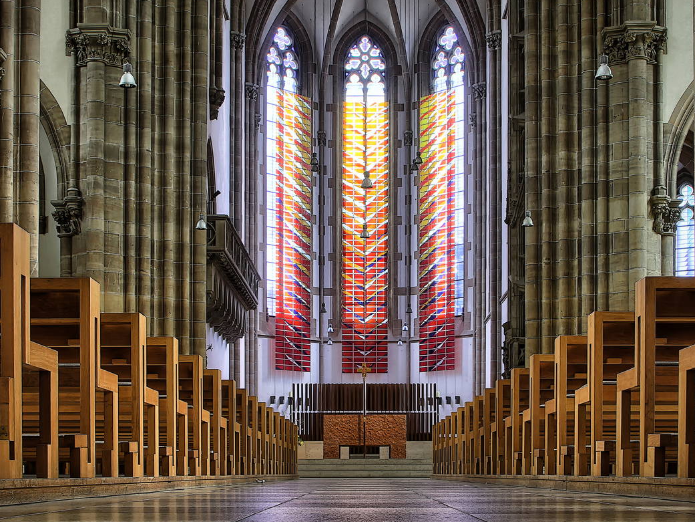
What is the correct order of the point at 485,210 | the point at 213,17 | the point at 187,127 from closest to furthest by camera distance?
the point at 187,127
the point at 213,17
the point at 485,210

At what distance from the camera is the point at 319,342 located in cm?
3138

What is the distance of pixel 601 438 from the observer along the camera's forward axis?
5.92 m

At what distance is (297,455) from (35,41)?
14132 millimetres

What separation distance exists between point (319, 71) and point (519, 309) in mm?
15411

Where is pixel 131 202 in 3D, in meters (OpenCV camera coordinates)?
(-3.01, -0.82, 13.84)

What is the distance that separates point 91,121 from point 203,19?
3437 millimetres

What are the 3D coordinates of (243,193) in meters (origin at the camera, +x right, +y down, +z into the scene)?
(-2.87, -1.86, 27.39)

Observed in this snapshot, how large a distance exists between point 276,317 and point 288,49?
8706mm

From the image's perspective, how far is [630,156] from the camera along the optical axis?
14.4 metres

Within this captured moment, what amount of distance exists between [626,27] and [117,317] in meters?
10.2

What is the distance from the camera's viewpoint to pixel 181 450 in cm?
768

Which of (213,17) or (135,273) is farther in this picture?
(213,17)

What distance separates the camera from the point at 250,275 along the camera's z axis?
2320cm

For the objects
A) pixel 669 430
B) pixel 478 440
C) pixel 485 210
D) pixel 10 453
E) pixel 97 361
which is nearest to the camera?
pixel 10 453

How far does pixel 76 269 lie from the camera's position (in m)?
13.4

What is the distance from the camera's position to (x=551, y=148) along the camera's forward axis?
53.6 feet

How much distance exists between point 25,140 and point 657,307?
726 cm

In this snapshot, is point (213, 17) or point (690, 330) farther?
point (213, 17)

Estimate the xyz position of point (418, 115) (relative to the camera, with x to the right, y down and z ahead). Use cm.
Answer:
(232, -472, 3233)

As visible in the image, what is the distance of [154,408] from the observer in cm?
668

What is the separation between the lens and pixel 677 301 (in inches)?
209
